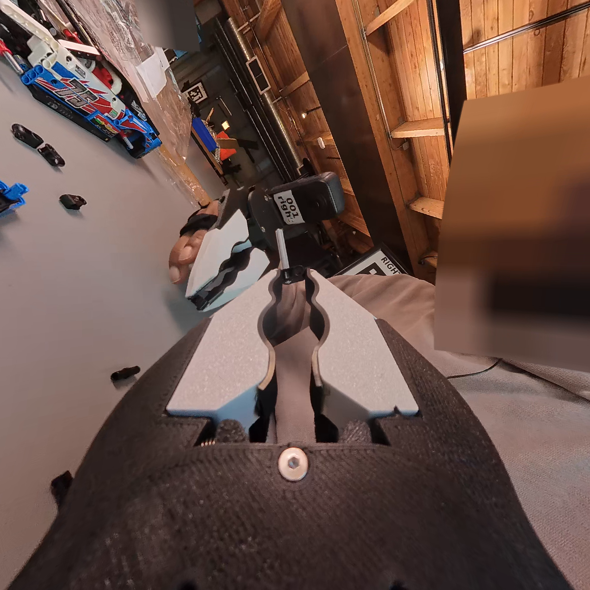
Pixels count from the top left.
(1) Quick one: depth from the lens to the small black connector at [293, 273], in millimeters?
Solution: ~145 millimeters
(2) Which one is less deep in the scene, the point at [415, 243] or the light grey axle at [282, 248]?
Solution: the light grey axle at [282, 248]
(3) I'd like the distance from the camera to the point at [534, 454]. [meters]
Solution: ~0.195 meters
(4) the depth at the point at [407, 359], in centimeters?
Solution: ~7.9 centimeters
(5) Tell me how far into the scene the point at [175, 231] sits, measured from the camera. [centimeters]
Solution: ~36.0 centimeters
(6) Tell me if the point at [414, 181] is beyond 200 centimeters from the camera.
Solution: yes
